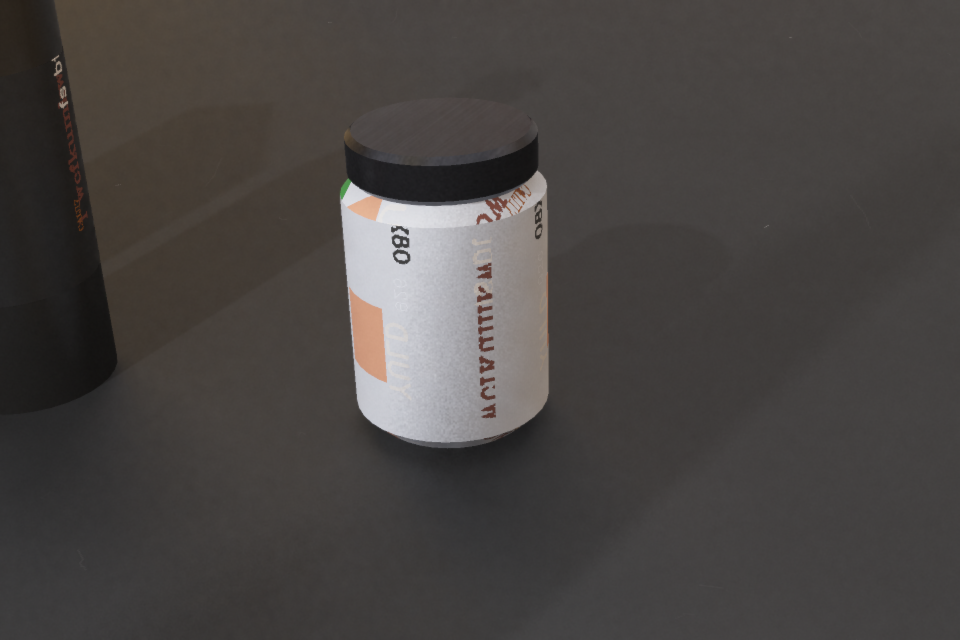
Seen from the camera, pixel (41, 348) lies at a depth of 0.443 m.
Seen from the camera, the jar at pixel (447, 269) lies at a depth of 0.388 m.
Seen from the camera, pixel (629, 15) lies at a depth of 0.898 m.
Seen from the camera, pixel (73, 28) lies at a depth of 0.913 m.
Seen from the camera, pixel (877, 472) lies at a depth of 0.404 m.
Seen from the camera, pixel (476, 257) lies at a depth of 0.388 m.
